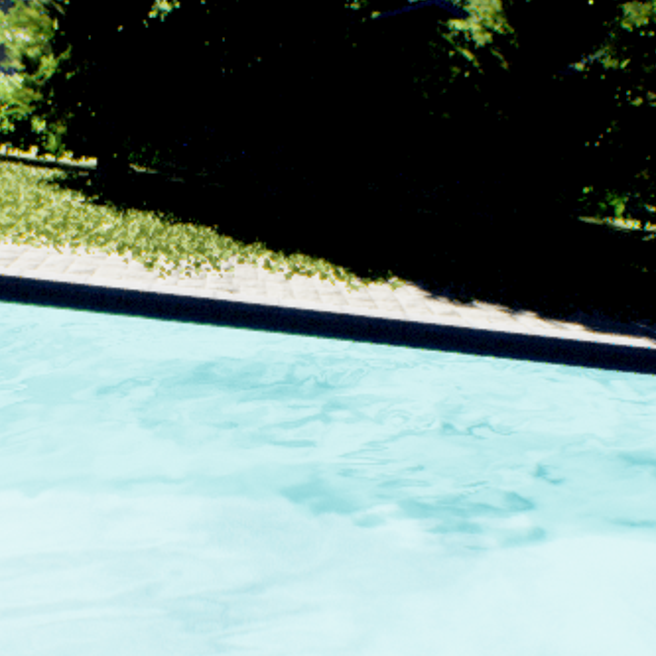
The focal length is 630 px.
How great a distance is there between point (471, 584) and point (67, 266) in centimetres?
656

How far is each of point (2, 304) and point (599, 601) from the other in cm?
809

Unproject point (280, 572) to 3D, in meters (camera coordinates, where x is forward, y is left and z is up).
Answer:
(7.24, 0.59, -2.90)

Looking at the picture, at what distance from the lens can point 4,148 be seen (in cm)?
1834

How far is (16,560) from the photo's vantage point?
6.62 metres

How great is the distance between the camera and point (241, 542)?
25.0 feet

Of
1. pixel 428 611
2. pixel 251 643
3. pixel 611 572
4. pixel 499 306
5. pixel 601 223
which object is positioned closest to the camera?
pixel 251 643

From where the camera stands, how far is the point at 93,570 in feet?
22.0

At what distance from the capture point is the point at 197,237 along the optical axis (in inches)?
436

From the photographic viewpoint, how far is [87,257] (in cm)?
889

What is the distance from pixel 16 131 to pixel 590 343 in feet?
49.7

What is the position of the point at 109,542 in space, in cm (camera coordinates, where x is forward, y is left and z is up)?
(718, 269, -264)

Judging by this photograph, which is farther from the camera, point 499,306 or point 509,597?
point 499,306

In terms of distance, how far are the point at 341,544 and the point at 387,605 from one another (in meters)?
1.07

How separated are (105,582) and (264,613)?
72.1 inches

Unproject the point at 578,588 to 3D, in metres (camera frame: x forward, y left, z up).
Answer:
(7.89, -2.89, -3.13)

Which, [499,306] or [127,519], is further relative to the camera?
[499,306]

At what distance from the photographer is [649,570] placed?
845 centimetres

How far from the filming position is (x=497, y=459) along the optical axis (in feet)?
31.1

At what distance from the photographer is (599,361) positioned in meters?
9.13

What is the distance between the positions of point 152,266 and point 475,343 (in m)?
4.56

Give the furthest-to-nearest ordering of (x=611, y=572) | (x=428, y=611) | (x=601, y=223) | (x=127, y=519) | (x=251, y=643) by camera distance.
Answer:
(x=601, y=223)
(x=611, y=572)
(x=127, y=519)
(x=428, y=611)
(x=251, y=643)

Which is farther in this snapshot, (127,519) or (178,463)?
(178,463)
